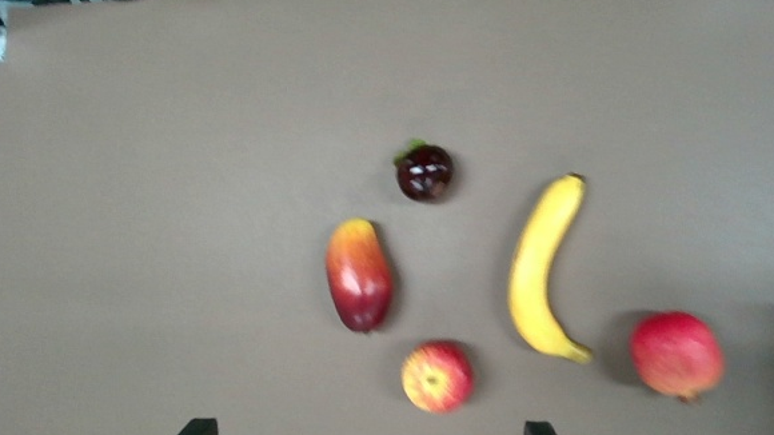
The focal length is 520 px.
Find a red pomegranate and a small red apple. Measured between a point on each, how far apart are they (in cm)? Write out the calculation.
Red pomegranate: at (675, 352), depth ≈ 45.7 cm
Small red apple: at (435, 370), depth ≈ 50.9 cm
Gap across the image ≈ 21.2 cm
Depth gap = 50.9 - 45.7 = 5.2 cm
Straight-line distance = √(gap across the image² + depth gap²) = √(21.2² + 5.2²) = 21.8 cm
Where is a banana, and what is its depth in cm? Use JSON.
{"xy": [534, 319], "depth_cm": 51.3}
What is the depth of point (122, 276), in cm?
64.6
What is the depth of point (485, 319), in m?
0.561
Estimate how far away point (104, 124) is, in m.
0.649
